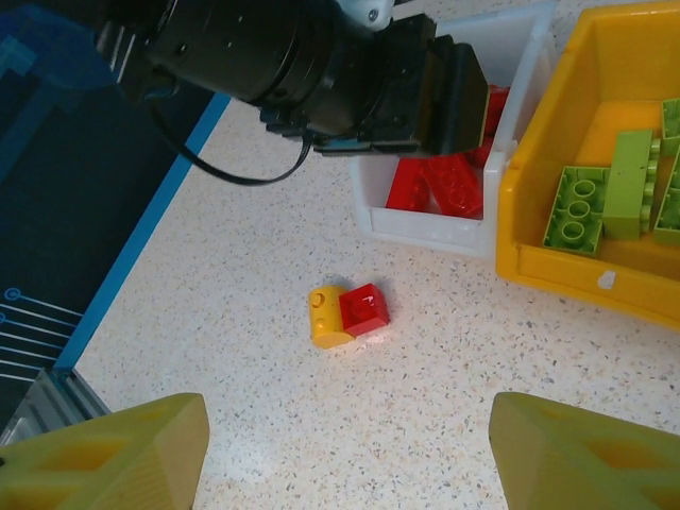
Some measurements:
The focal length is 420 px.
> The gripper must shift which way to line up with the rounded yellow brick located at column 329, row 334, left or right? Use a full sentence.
Relative to the gripper, the rounded yellow brick located at column 329, row 334 is on the left.
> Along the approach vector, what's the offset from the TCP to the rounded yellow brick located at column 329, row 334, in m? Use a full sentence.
Along the tool axis, the rounded yellow brick located at column 329, row 334 sits beyond the tool tip by 0.206 m.
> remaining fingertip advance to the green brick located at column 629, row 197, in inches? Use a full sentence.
The approach depth from the fingertips to the green brick located at column 629, row 197 is about 6.9 in.
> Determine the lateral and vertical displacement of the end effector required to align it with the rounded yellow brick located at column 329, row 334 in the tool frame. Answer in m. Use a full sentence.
Aligning the claw with the rounded yellow brick located at column 329, row 334 in the gripper frame takes 0.012 m left and 0.130 m down.
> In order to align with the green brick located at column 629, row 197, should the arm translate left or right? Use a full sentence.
With the gripper as reference, the green brick located at column 629, row 197 sits to the right.
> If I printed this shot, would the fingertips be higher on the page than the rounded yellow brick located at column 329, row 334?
No.
